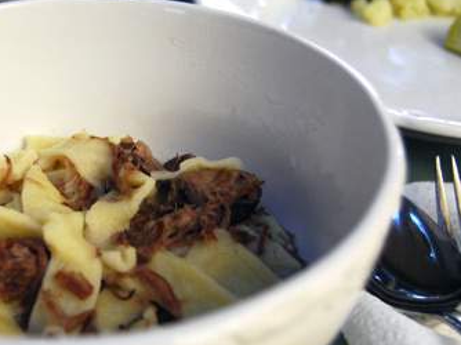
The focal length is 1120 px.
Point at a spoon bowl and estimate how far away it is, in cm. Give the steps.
Pixel: (420, 265)
Endpoints: (402, 200), (439, 312)
Apparent size = sqrt((439 - 402)**2 + (312 - 200)**2) = 118 px
Actual size ~ 3.2 cm
Depth = focal length * actual size / apparent size = 1120 * 3.2 / 118 = 30.4 cm
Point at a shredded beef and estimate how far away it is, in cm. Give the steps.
Pixel: (191, 209)
Endpoints: (118, 242), (258, 180)
Apparent size = sqrt((258 - 118)**2 + (242 - 180)**2) = 153 px
Actual size ~ 4.0 cm
Depth = focal length * actual size / apparent size = 1120 * 4.0 / 153 = 29.3 cm
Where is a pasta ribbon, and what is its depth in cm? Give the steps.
Pixel: (69, 264)
Endpoints: (60, 329), (75, 213)
Apparent size = sqrt((75 - 60)**2 + (329 - 213)**2) = 117 px
Actual size ~ 2.8 cm
Depth = focal length * actual size / apparent size = 1120 * 2.8 / 117 = 26.8 cm
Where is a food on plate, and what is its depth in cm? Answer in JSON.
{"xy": [76, 242], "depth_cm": 27.4}
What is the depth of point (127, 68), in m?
0.32
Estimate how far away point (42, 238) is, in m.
0.28
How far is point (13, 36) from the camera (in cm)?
31.3
